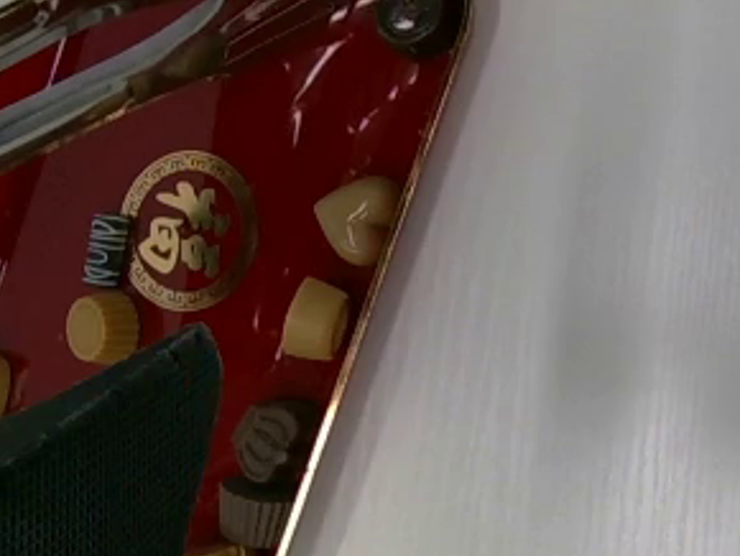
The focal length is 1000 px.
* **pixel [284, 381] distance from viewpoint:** 34cm
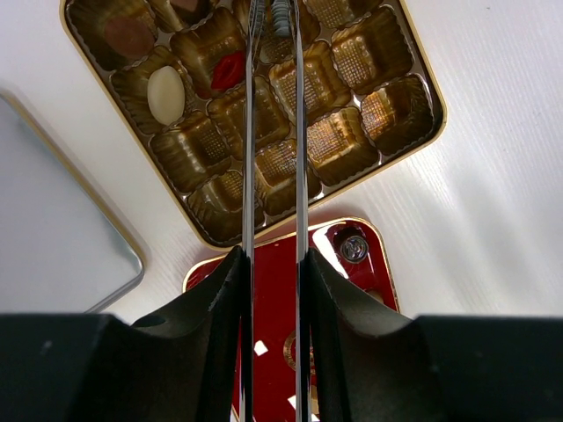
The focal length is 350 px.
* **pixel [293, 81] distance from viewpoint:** 25cm
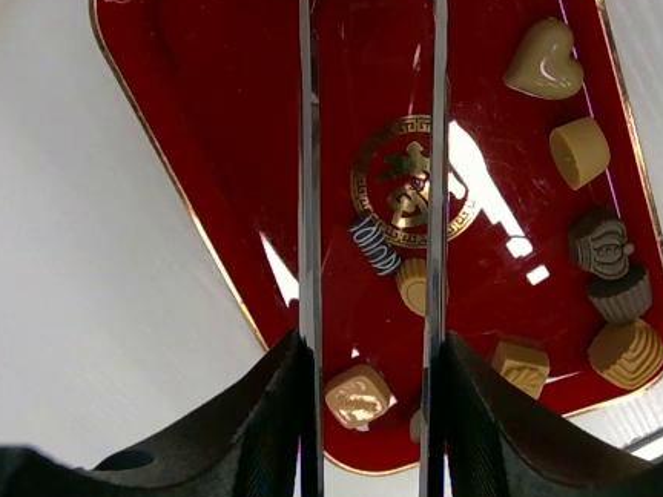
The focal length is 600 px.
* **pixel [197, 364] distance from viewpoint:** 28cm
